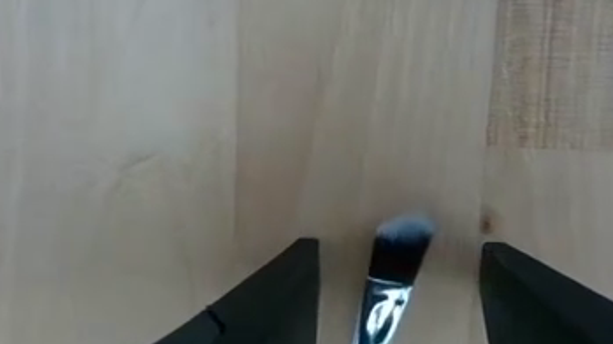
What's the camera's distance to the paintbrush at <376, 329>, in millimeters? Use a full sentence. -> The distance from the camera to the paintbrush at <376, 329> is 94mm.
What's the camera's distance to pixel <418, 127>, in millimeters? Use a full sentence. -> The distance from the camera to pixel <418, 127> is 88mm.
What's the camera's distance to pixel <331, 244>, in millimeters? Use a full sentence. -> The distance from the camera to pixel <331, 244> is 92mm.
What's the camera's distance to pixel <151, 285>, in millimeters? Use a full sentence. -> The distance from the camera to pixel <151, 285> is 94mm.
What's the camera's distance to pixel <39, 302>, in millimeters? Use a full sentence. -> The distance from the camera to pixel <39, 302> is 94mm.
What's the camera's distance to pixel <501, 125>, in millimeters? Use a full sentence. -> The distance from the camera to pixel <501, 125> is 87mm.
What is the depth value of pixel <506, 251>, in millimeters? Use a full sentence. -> The distance between the lens and pixel <506, 251> is 92mm.
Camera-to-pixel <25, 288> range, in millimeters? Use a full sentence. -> The distance from the camera to pixel <25, 288> comes out to 94mm.
